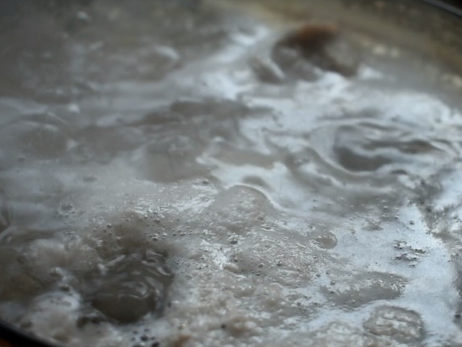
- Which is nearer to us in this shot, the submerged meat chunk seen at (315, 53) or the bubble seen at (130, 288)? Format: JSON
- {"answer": "bubble"}
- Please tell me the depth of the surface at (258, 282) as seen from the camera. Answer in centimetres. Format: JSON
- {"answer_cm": 38.1}
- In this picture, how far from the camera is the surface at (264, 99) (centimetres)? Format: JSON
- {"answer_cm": 47.8}
